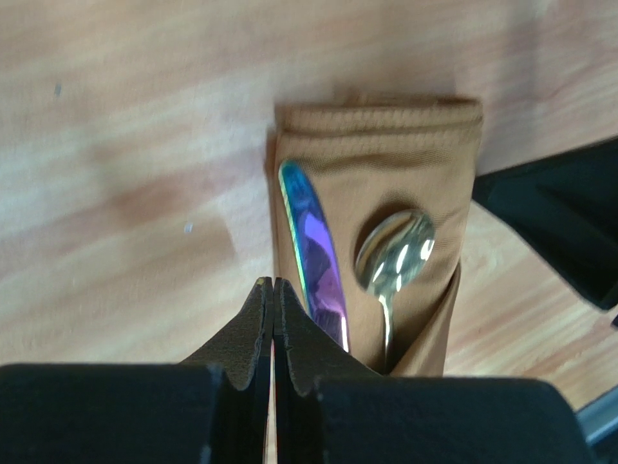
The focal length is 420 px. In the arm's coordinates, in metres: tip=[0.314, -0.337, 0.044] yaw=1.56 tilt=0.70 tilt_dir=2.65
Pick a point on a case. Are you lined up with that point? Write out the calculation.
Case: pixel (429, 145)
Going straight down, the gripper lands at: (247, 261)
Error right in the image ≈ 0.076 m
Error up in the image ≈ 0.048 m
Image right, in the arm's axes = (cos(yaw), sin(yaw)) = (cos(1.56), sin(1.56)) = (0.011, 1.000)
Image up, in the arm's axes = (-sin(yaw), cos(yaw)) = (-1.000, 0.011)
Move = error right × image right + error up × image up = 0.076 × (0.011, 1.000) + 0.048 × (-1.000, 0.011) = (-0.047, 0.077) m
New position = tip + move = (0.314, -0.337) + (-0.047, 0.077) = (0.267, -0.260) m
Distance to move = √((-0.047)² + 0.077²) = 0.090 m
Lined up (within 0.02 m)? 0.090 ≥ 0.02, so no
